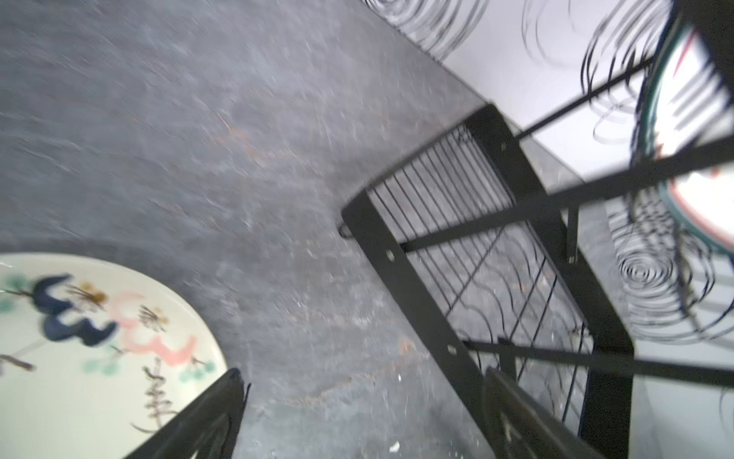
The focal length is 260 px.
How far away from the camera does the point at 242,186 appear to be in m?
0.228

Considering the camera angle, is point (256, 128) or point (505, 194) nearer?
point (256, 128)

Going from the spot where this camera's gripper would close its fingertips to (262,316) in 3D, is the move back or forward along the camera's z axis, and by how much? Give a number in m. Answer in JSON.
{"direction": "forward", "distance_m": 0.115}

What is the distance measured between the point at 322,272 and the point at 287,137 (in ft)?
0.440

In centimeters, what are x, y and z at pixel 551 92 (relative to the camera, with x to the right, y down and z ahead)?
(37.4, -26.1, 51.1)

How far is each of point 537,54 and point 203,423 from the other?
0.627m

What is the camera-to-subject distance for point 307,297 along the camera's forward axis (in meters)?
0.232

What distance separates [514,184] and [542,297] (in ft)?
0.538

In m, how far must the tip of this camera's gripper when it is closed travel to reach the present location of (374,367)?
0.168

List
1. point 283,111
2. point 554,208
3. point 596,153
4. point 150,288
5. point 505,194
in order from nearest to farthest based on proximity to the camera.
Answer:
1. point 554,208
2. point 150,288
3. point 283,111
4. point 505,194
5. point 596,153

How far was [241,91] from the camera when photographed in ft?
0.824

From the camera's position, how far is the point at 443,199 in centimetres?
35.1

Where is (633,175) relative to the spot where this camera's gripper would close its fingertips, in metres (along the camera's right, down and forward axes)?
(0.101, -0.070, 0.001)

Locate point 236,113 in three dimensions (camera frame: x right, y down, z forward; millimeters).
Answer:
(-121, -106, 243)

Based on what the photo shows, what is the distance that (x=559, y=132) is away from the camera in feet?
1.931

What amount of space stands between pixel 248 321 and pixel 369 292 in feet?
0.378

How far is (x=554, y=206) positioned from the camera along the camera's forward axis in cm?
11.8

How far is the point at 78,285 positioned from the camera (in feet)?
0.509

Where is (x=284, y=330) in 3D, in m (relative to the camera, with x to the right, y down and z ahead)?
(-0.067, 0.077, 0.216)

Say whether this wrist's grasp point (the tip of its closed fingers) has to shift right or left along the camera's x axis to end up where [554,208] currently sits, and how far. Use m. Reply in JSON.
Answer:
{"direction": "right", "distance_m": 0.088}

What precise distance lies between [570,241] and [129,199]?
514 millimetres

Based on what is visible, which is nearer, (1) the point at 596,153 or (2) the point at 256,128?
(2) the point at 256,128

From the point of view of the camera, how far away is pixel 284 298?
22.2 centimetres

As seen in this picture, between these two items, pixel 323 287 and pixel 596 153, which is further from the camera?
pixel 596 153

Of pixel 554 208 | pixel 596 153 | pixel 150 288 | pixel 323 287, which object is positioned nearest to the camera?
pixel 554 208

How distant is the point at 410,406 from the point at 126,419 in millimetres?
222

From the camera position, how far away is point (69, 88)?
18.6 centimetres
